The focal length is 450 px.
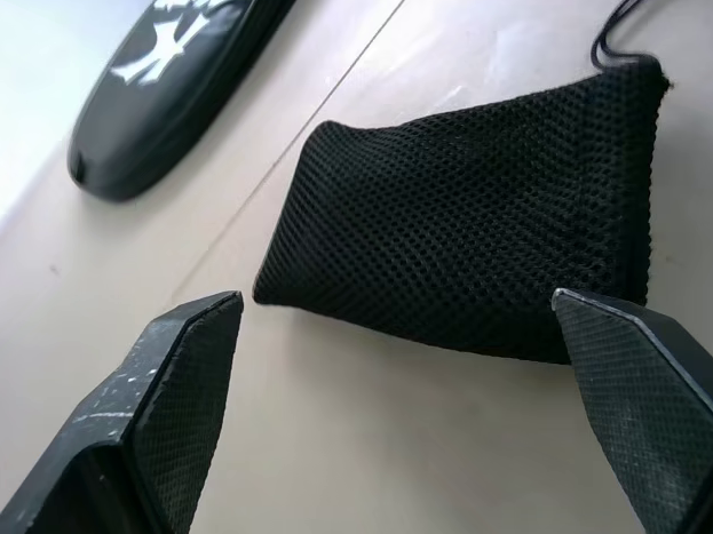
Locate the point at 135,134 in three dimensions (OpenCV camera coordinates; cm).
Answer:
(-15.0, -9.0, 31.4)

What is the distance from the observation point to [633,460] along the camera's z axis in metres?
0.073

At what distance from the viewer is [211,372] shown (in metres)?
0.077

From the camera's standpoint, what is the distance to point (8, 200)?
1.888ft

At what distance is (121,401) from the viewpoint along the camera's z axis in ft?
0.198

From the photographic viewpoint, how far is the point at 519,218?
0.428ft

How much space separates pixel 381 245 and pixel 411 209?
1.6cm

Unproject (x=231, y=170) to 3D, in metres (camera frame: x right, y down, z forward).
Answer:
(-0.074, -0.057, 0.275)

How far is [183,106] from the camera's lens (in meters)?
0.296

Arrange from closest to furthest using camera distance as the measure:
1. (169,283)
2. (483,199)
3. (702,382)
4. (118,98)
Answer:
(702,382), (483,199), (169,283), (118,98)

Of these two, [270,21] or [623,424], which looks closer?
[623,424]

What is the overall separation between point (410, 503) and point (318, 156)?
134 mm

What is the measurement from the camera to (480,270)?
0.129 metres

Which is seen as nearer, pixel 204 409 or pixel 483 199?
pixel 204 409

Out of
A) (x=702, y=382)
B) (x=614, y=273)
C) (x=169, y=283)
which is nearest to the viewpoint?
(x=702, y=382)

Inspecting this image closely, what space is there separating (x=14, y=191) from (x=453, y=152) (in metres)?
0.626

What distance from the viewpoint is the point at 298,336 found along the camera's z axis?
187 millimetres

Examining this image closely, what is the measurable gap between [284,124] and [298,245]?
0.110 metres

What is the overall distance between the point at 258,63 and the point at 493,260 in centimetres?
25.0

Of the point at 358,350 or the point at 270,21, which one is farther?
the point at 270,21

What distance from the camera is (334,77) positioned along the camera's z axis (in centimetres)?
25.1

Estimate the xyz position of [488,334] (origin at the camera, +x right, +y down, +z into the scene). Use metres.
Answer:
(0.035, 0.018, 0.122)
